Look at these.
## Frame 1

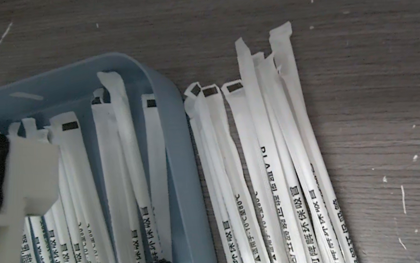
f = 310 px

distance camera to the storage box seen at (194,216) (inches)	8
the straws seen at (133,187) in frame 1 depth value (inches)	10
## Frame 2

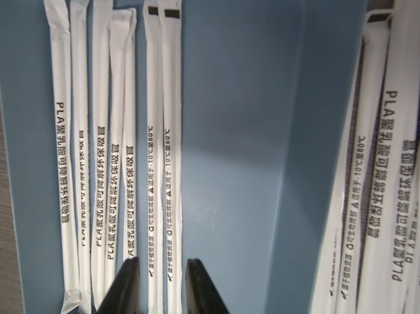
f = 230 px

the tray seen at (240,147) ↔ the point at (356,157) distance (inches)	3
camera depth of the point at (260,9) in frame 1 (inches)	8
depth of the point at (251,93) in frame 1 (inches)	8
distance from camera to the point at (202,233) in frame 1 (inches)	8
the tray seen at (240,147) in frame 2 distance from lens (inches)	6
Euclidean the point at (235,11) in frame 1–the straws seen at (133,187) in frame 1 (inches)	5
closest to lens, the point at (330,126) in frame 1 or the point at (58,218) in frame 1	point at (330,126) in frame 1
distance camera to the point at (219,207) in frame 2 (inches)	7
